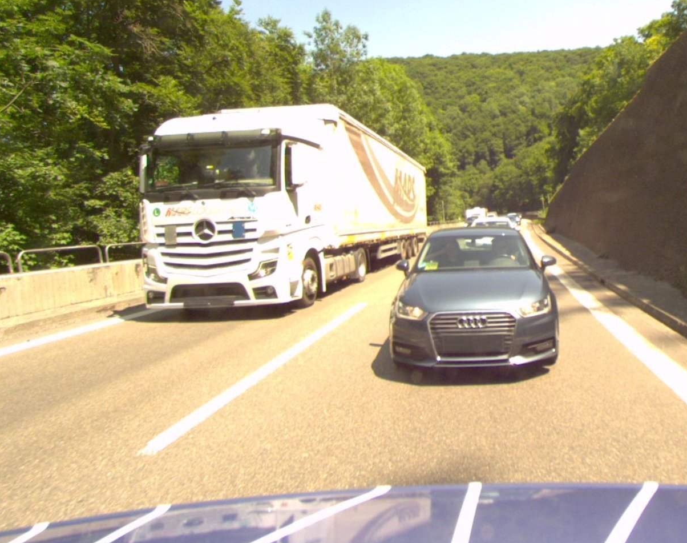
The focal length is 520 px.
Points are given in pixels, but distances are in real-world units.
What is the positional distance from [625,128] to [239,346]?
1383cm

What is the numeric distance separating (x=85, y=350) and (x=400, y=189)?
11588 millimetres

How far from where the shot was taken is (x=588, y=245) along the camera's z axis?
678 inches

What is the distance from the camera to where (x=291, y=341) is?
800cm

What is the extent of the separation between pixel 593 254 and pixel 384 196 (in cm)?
715

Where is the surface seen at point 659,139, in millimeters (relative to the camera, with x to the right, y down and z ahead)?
(7407, -3086, 10654)

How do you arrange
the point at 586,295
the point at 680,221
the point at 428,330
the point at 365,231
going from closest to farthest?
the point at 428,330, the point at 680,221, the point at 586,295, the point at 365,231

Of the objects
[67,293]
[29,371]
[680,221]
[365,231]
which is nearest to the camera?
[29,371]

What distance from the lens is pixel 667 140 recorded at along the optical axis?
32.7 ft

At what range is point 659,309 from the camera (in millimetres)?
7152

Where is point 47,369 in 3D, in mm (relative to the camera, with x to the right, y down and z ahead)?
(-3462, 1144, 7709)

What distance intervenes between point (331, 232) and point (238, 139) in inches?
115

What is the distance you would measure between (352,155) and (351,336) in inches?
233

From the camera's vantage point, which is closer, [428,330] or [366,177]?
[428,330]

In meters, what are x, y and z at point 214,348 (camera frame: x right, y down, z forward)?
(-1.63, 1.03, 8.01)

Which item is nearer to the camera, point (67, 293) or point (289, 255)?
point (289, 255)

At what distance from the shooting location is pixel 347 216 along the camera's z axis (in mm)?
12231

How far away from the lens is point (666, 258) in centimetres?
863

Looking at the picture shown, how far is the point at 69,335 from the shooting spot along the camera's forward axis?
388 inches

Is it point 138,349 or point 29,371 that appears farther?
point 138,349

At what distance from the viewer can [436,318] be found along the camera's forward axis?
4727 millimetres

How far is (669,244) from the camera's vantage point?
864 centimetres

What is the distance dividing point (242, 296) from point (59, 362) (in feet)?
7.93
